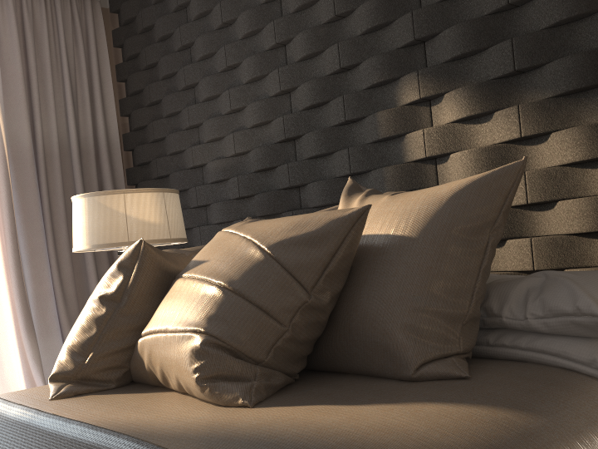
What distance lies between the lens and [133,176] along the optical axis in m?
4.35

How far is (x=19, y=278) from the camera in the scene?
3.92 m

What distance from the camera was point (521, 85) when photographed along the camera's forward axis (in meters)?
2.16

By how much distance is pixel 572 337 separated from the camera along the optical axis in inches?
60.1

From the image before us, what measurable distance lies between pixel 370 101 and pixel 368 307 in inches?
49.0

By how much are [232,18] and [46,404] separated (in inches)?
82.5

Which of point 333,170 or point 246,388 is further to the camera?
point 333,170

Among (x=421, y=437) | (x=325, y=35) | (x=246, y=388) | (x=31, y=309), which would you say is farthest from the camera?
(x=31, y=309)

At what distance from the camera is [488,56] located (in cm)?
223

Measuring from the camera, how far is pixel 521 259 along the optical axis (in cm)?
215

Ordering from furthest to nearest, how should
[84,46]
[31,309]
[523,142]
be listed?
[84,46], [31,309], [523,142]

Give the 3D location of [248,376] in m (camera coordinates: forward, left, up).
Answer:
(1.55, 0.10, -0.32)

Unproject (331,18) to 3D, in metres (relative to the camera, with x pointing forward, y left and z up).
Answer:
(2.83, -0.13, 0.78)

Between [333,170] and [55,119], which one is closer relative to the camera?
[333,170]

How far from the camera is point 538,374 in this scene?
148cm

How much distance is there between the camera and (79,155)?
426 centimetres

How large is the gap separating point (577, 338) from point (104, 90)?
11.8 feet

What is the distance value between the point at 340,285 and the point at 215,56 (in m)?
2.16

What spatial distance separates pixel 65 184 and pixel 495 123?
2.83 m

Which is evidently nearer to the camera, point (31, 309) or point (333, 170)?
point (333, 170)

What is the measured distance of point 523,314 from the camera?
5.35ft

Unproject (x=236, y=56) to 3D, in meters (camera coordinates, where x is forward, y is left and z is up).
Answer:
(3.39, 0.27, 0.76)

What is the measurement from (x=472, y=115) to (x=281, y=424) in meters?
1.33
